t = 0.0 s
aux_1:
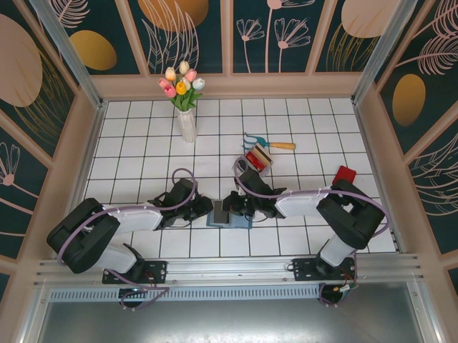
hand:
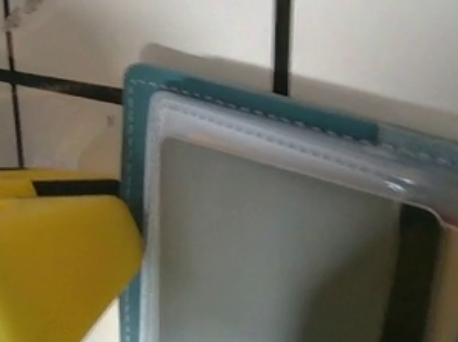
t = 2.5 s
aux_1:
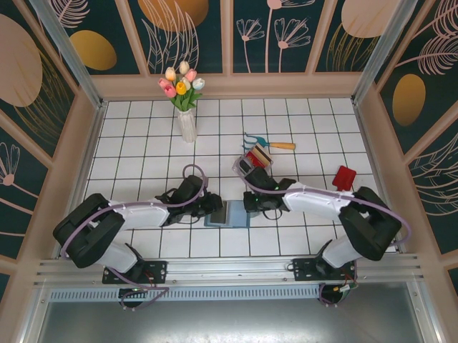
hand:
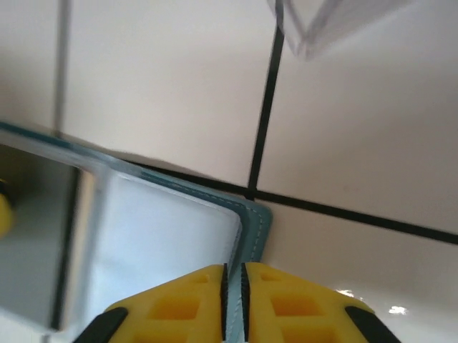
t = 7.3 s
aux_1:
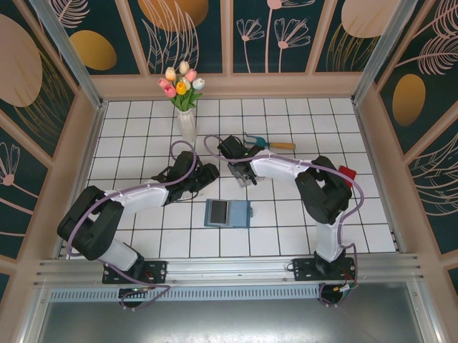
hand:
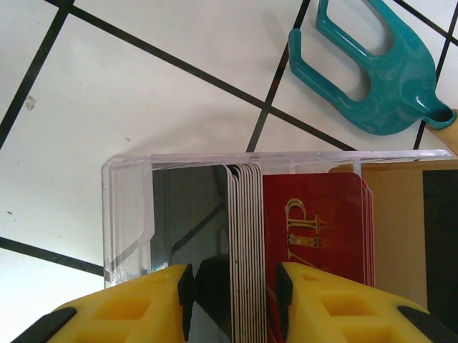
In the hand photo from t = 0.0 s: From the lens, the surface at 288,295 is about 4.3 in away.
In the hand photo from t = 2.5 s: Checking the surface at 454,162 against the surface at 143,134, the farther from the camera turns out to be the surface at 143,134.
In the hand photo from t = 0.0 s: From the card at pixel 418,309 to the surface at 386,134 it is 1.1 in.
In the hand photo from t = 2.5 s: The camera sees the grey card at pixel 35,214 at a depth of 5.3 in.
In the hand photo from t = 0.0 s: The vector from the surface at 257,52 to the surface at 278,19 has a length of 0.3 in.
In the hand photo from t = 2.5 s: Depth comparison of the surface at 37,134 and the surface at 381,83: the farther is the surface at 37,134.
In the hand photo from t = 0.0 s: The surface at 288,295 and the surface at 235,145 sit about 1.1 in from each other.
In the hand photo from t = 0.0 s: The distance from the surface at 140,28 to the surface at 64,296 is 2.3 in.
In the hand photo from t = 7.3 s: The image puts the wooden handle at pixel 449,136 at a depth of 6.6 in.
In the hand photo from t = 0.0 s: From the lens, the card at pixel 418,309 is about 3.7 in away.
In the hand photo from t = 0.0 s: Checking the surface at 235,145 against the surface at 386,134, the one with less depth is the surface at 386,134.
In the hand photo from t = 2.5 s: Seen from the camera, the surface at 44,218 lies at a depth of 5.3 in.
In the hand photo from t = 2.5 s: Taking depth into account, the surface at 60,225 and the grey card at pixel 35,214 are 0.6 in apart.
